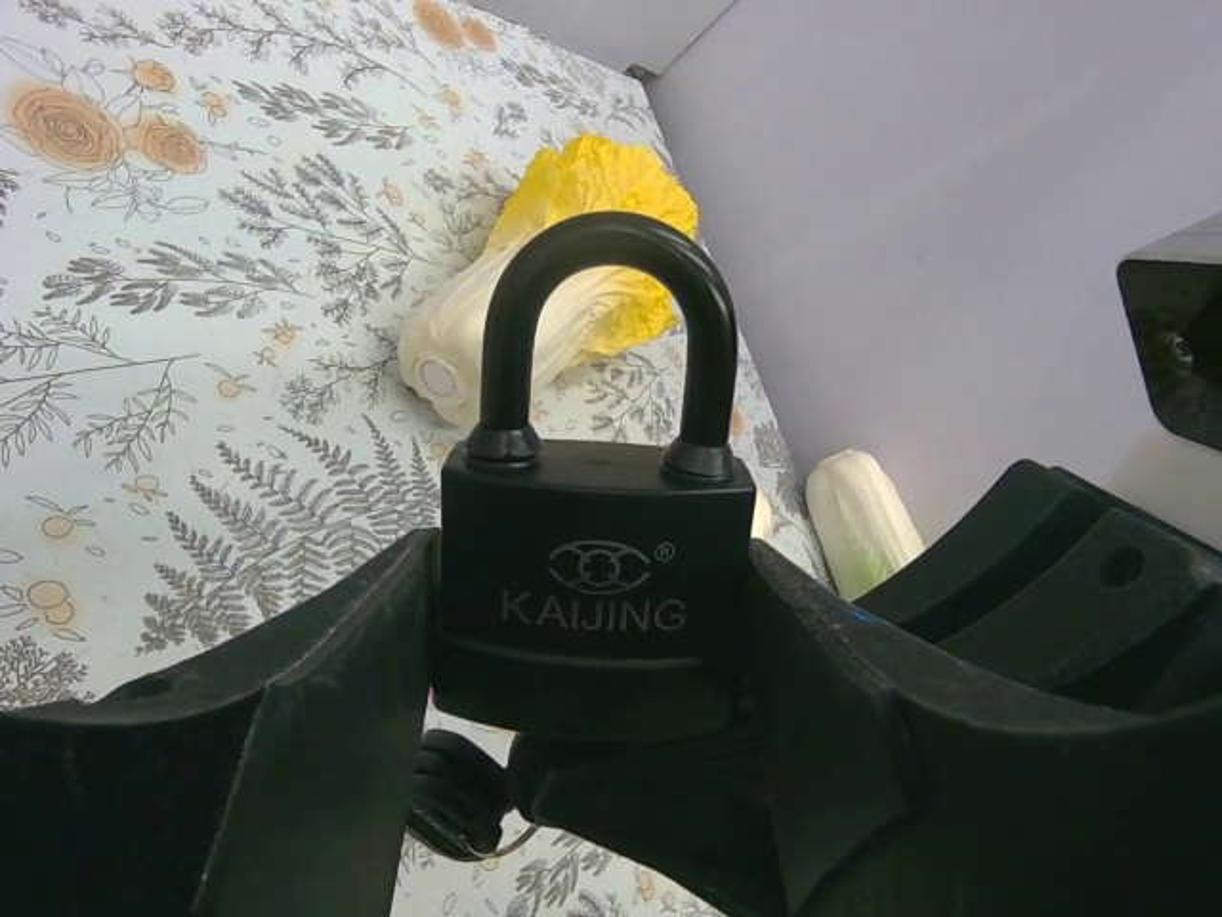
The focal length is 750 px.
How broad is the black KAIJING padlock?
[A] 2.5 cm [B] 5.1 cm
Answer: B
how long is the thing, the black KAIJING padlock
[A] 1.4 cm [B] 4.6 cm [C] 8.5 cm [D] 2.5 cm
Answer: C
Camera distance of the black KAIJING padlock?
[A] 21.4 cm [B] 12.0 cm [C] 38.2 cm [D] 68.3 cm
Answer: B
